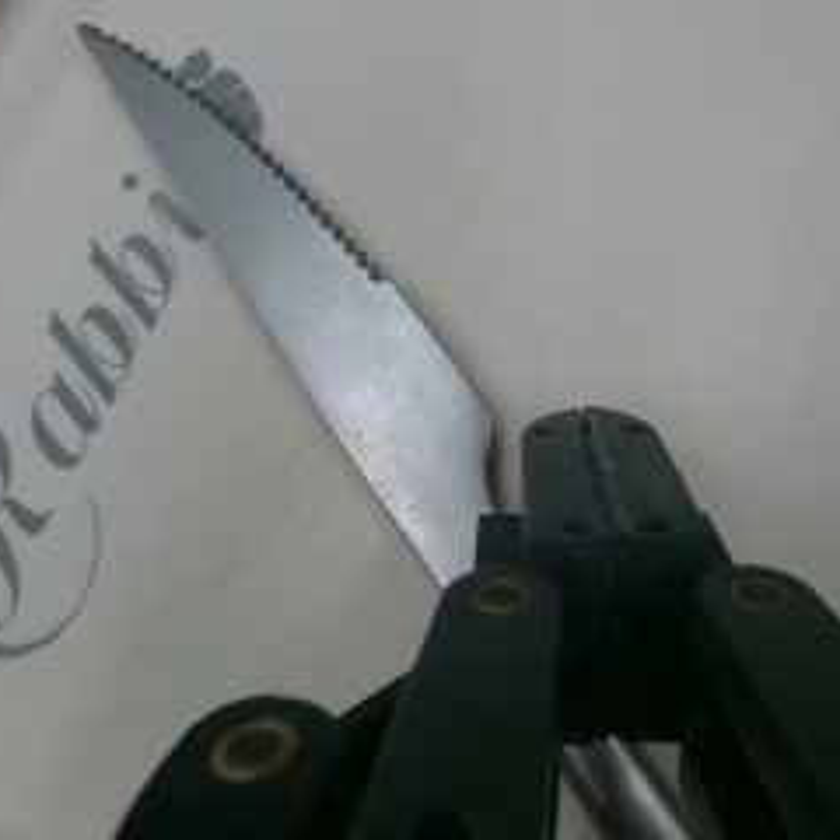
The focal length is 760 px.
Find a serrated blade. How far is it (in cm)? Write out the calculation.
Position in the image: (390, 390)
Edge pixels: (257, 311), (356, 245)
Size in pixels = √((356 − 257)² + (311 − 245)²) = 119 px
Actual size ≈ 1.9 cm
Distance from the camera = focal length × actual size ÷ size in pixels = 760 × 1.9 ÷ 119 = 12.1 cm
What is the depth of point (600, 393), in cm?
11.8
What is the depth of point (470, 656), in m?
0.06
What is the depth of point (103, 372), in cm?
12.4
